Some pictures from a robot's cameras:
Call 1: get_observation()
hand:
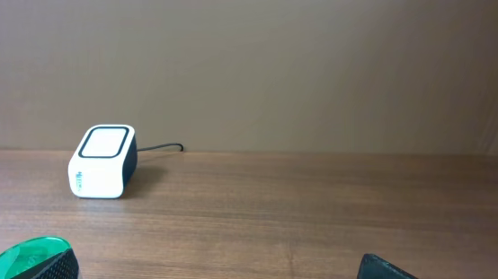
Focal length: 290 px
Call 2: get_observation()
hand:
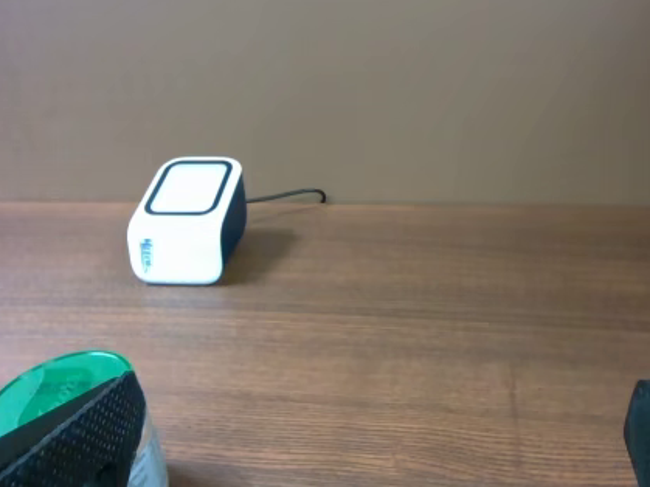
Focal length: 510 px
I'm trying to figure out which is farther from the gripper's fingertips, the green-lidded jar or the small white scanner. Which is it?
The small white scanner
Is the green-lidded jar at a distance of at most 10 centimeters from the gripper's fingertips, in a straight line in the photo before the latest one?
No
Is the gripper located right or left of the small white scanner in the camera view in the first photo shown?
Right
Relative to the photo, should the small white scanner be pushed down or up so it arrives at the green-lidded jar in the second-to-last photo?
Down
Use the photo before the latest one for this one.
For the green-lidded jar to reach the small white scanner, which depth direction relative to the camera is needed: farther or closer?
Farther
